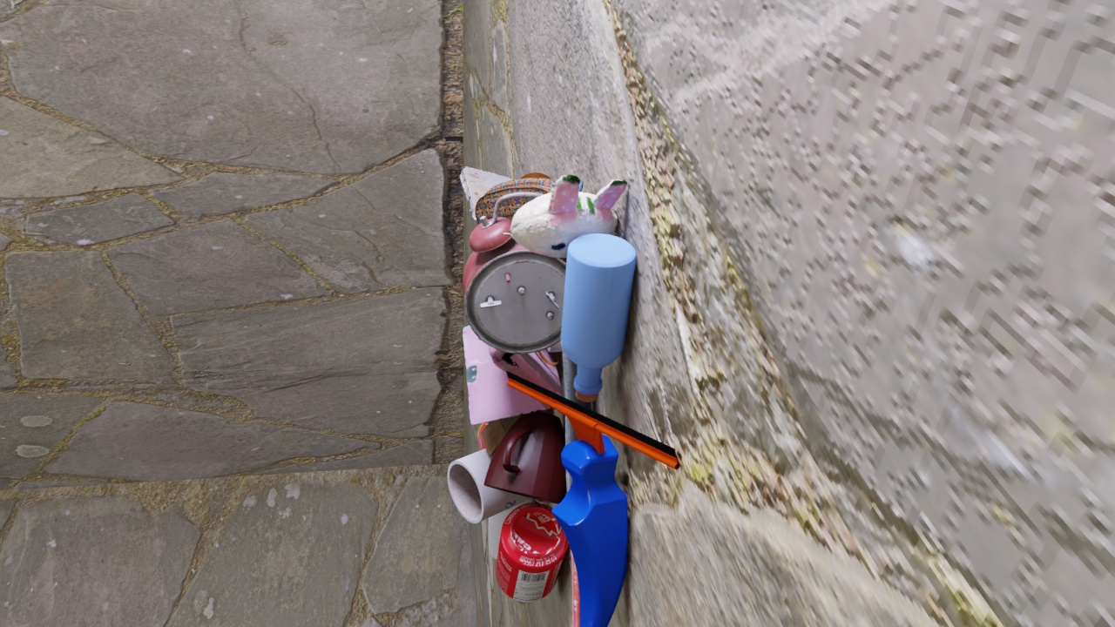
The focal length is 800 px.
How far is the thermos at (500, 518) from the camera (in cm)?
115.3
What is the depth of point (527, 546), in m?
0.87
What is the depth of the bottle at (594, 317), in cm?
58.5
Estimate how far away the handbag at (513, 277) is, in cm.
81.2
